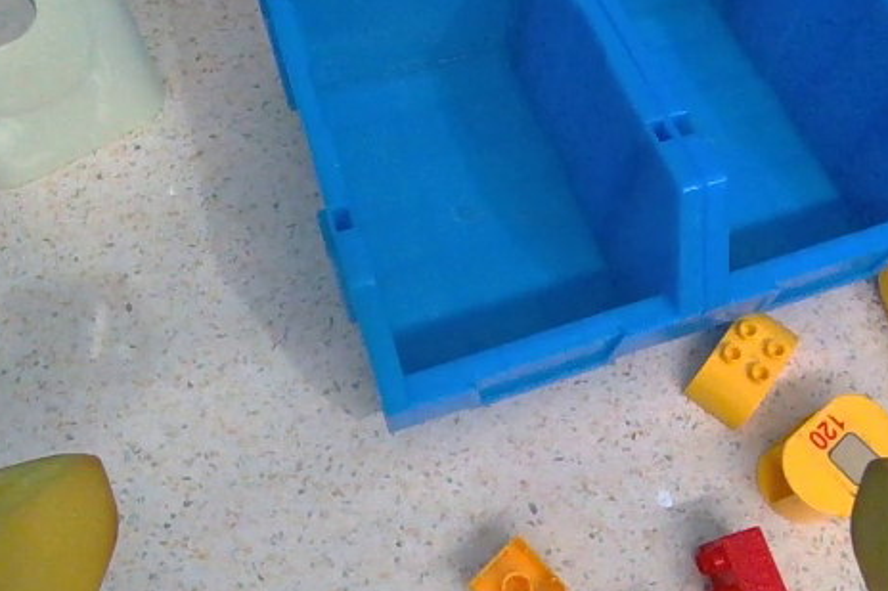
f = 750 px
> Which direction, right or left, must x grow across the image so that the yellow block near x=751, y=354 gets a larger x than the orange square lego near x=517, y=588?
Right.
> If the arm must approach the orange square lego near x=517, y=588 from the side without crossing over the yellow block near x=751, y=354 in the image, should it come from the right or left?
Left.
